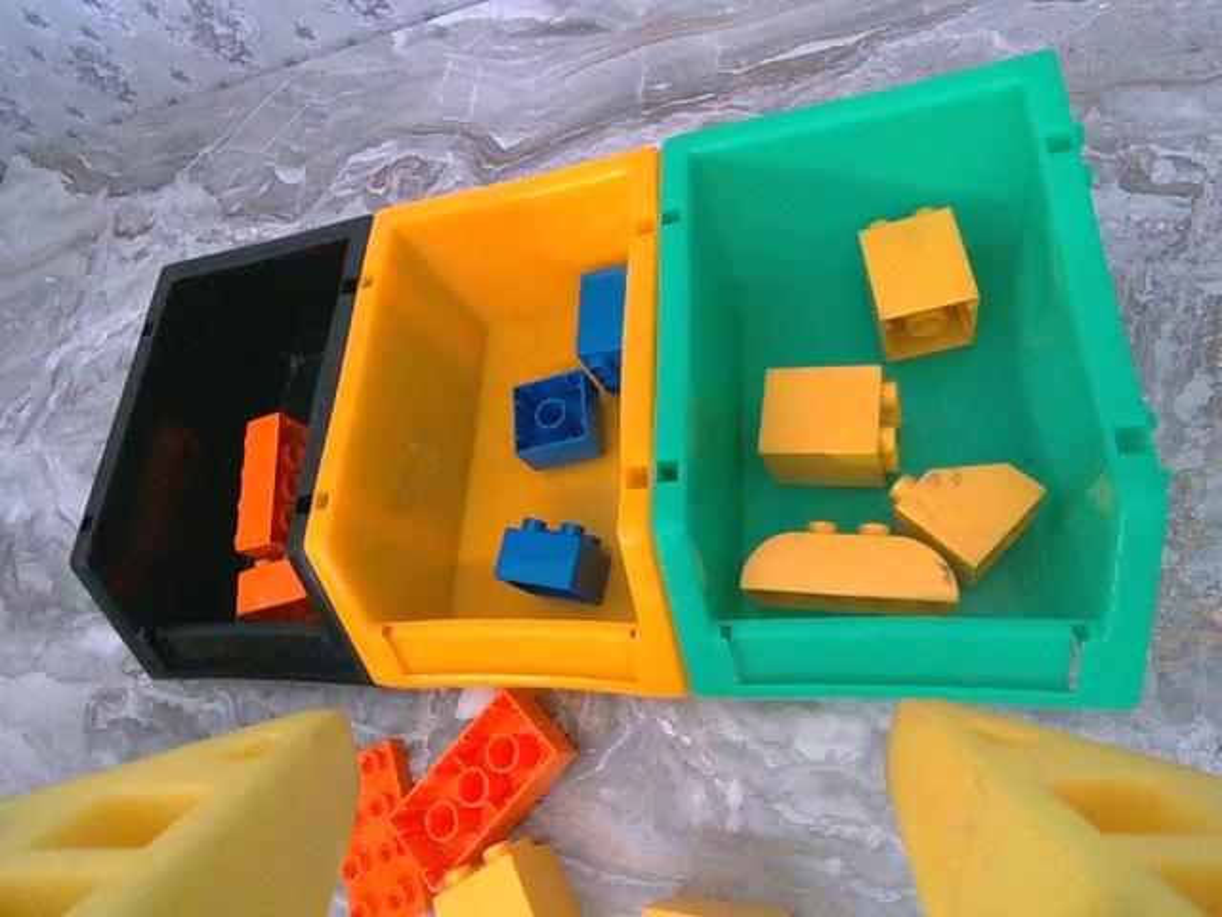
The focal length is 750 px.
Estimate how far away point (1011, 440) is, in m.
0.25
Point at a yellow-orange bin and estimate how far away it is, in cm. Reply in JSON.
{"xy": [464, 316], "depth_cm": 33.5}
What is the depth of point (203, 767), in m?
0.07
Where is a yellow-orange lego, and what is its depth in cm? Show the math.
Location: (829, 421)
Edge pixels: (760, 426), (898, 426)
Span in pixels = 898 - 760 = 138 px
True span ~ 4.8 cm
Depth = focal length * true span / span in pixels = 750 * 4.8 / 138 = 26.1 cm
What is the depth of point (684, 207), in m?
0.24
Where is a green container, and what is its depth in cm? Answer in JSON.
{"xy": [770, 195], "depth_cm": 26.2}
